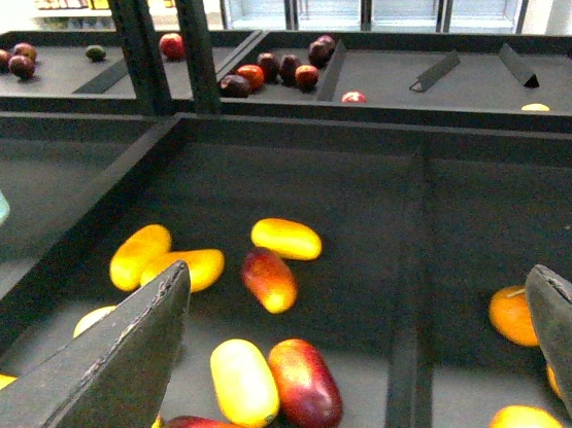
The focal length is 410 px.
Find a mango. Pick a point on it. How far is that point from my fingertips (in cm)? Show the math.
Where the fingertips would meet: pixel (356, 277), depth ≈ 10.0 cm
Mango: pixel (293, 240), depth ≈ 65.4 cm
Forward = object depth - fingertip depth = 65.4 - 10.0 = 55.4 cm
Right of the fingertips ≈ -5.7 cm
Down from the fingertips ≈ 6.4 cm
Total distance = sqrt(forward^2 + right^2 + down^2) = sqrt(55.4^2 + (-5.7)^2 + 6.4^2) = 56.1 cm
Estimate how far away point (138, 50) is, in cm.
90.4
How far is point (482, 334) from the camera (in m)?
0.53
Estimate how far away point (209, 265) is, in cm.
61.3
